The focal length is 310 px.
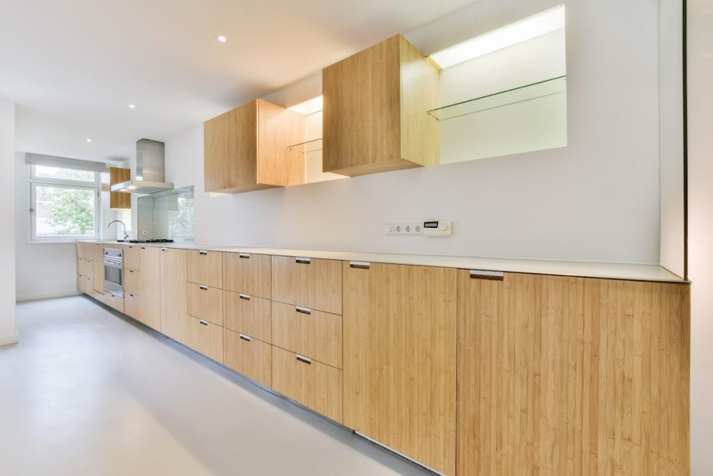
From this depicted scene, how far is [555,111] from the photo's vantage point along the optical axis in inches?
66.1

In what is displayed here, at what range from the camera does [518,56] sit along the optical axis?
5.98ft

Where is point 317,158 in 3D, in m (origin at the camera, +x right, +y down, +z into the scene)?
(-0.35, -0.72, 2.85)

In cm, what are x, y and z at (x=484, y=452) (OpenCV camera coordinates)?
(54, 90, 131)

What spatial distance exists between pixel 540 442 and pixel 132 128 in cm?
524

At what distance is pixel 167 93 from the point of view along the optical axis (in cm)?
311

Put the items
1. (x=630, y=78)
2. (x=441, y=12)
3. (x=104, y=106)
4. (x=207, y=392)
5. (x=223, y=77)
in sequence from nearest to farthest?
(x=630, y=78), (x=441, y=12), (x=207, y=392), (x=223, y=77), (x=104, y=106)

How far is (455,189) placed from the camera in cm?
193

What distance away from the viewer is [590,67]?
1539mm

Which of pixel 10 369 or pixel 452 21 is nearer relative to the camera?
pixel 452 21

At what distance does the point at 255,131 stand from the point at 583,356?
2692mm

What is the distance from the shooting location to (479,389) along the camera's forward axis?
1.32m

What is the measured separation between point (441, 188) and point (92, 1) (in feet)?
7.69

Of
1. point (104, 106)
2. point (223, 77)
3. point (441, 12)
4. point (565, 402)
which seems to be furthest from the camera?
point (104, 106)

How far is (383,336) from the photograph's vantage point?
1616 millimetres

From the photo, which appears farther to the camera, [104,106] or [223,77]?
[104,106]

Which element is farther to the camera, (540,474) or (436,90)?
(436,90)

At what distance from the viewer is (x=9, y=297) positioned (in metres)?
3.39

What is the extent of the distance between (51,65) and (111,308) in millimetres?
3620

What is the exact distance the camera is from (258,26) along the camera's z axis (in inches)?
82.2

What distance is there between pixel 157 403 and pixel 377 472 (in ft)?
5.24

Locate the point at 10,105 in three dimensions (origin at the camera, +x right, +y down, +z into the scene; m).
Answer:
(-3.59, -1.37, 3.26)

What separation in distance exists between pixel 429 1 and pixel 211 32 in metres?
1.45
